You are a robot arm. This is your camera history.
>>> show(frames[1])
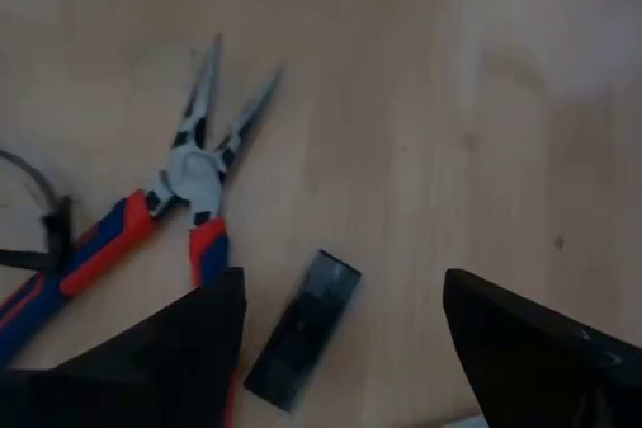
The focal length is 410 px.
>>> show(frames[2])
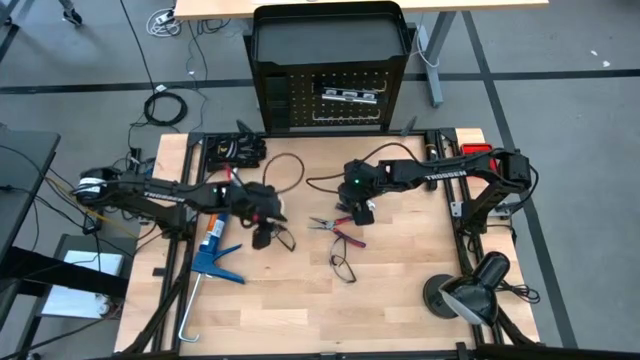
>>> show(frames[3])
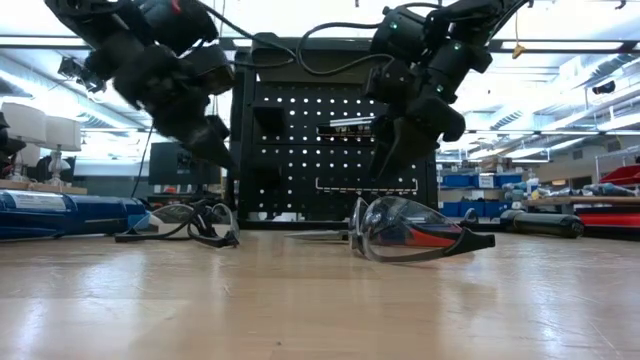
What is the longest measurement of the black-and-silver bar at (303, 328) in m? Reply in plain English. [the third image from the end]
My estimate is 0.07 m.

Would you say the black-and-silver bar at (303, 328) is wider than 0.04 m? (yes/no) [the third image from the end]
no

